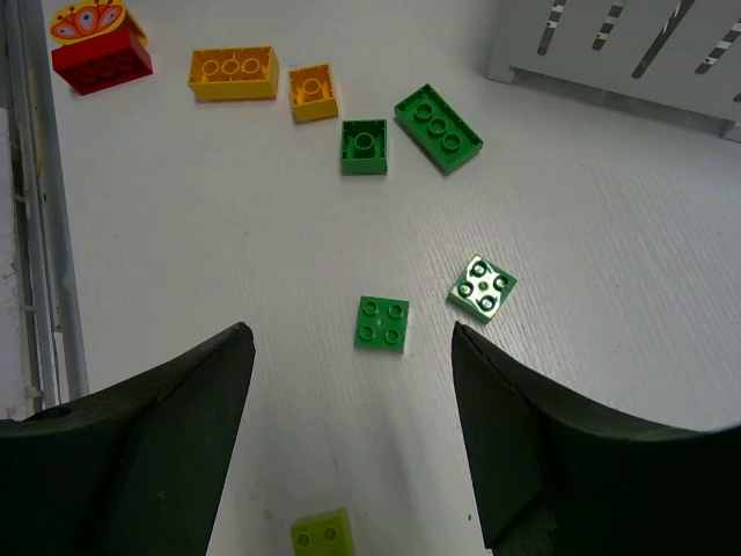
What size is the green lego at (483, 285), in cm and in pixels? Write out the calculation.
True size ≈ 3.4 cm
Opposite edges: (467, 310), (496, 266)
Size in the image = √((496 − 467)² + (310 − 266)²) = 53 px
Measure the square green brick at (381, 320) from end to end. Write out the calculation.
True size ≈ 3.2 cm
Opposite edges: (378, 348), (385, 297)
Size in the image = √((385 − 378)² + (348 − 297)²) = 51 px
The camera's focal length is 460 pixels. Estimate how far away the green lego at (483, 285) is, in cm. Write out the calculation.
Depth = focal length × true size / size in the image = 460 × 3.4 / 53 = 29.5 cm
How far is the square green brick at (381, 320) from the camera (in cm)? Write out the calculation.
Depth = focal length × true size / size in the image = 460 × 3.2 / 51 = 28.9 cm
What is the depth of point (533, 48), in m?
0.300
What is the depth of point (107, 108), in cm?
37.1
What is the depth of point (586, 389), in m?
0.284
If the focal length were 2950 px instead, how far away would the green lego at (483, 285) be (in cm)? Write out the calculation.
Depth = focal length × true size / size in the image = 2950 × 3.4 / 53 = 189.2 cm
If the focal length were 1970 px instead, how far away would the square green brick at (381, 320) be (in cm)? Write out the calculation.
Depth = focal length × true size / size in the image = 1970 × 3.2 / 51 = 123.6 cm
